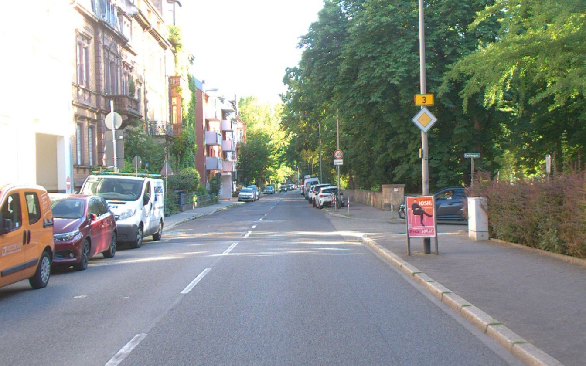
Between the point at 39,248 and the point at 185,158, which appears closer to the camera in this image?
the point at 39,248

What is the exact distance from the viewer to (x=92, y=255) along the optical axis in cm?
1504

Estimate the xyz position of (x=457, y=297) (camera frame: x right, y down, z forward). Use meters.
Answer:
(2.26, 1.50, 9.63)

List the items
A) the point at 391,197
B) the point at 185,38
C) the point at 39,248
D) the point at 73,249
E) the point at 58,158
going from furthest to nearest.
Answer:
the point at 185,38 > the point at 391,197 > the point at 58,158 > the point at 73,249 > the point at 39,248

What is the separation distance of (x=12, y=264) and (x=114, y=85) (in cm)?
3008

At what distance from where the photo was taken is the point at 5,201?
1015 centimetres

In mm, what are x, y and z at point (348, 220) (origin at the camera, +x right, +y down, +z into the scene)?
(2615, 1687, 33343)

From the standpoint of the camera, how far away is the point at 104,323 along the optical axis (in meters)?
8.12

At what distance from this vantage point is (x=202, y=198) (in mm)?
58584

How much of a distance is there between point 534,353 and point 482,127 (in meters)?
37.5

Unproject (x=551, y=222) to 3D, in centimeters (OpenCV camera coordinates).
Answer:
(494, 71, 1336)

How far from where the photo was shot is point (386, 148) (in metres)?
48.7

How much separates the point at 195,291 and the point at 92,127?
26755 millimetres

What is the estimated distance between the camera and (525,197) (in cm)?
1527

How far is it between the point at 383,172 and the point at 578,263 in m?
36.4

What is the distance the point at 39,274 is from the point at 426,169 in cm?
3169

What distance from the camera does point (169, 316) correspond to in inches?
333

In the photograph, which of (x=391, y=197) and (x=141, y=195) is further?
(x=391, y=197)

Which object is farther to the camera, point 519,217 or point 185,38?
point 185,38

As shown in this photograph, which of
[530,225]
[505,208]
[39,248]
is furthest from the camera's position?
[505,208]

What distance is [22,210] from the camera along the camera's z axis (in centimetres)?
1067

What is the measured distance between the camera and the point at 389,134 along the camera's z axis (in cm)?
4347

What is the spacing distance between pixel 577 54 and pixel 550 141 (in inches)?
1271
